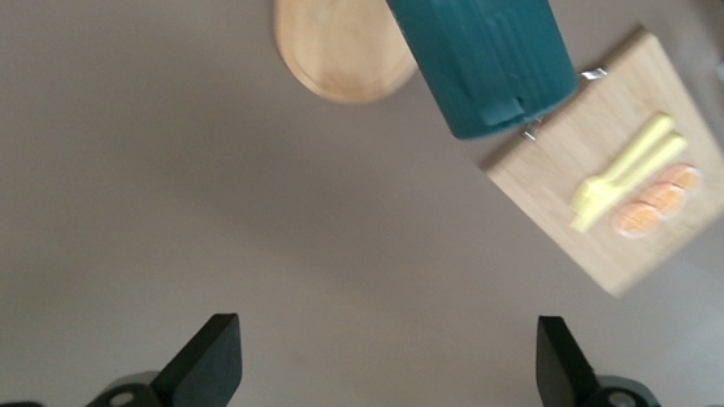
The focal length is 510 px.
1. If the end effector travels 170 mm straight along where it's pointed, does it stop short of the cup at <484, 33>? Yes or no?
no
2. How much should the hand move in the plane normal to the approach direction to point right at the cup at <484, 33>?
right by 3.9 cm and up by 11.1 cm
